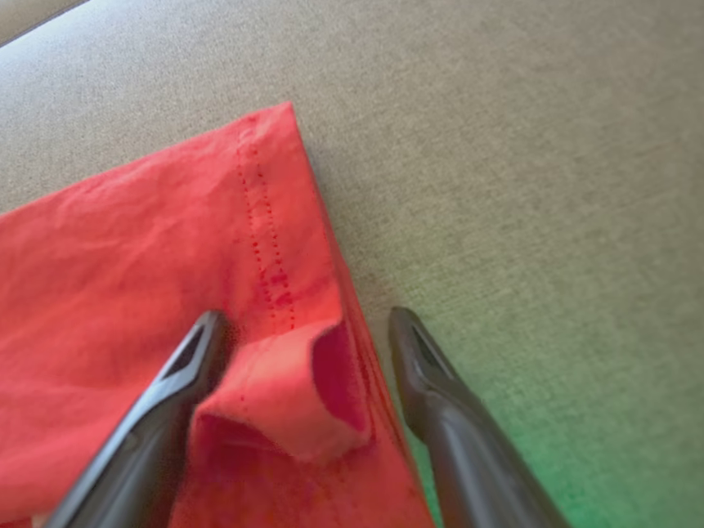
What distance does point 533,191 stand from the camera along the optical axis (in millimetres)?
104

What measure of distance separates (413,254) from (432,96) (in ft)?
0.188

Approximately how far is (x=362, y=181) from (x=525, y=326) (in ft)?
0.181

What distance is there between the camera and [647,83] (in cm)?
11.3

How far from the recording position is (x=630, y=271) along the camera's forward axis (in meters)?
0.091

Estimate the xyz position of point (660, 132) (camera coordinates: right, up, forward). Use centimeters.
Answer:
(7.4, 3.2, 10.5)

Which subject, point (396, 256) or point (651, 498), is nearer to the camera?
point (651, 498)

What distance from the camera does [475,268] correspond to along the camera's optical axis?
0.097 m

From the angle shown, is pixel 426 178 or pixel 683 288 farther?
pixel 426 178

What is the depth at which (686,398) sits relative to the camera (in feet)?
0.264

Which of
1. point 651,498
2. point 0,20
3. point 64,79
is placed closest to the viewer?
point 651,498

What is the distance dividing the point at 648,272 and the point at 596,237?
0.012 m

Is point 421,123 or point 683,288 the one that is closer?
point 683,288

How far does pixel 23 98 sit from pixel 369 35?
0.193 metres

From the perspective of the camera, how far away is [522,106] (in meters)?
0.119

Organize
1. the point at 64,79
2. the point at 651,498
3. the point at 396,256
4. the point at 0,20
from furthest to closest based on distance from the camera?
the point at 0,20
the point at 64,79
the point at 396,256
the point at 651,498

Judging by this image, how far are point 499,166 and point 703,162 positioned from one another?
0.140 ft

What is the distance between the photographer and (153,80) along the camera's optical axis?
0.173 metres

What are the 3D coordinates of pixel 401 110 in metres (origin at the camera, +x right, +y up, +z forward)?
(0.015, 0.048, 0.128)

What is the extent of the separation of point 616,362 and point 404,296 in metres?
0.042

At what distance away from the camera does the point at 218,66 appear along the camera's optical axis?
166mm

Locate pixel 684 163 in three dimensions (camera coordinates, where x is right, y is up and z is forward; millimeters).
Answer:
(76, 23, 100)

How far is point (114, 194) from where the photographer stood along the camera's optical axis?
12.2 cm
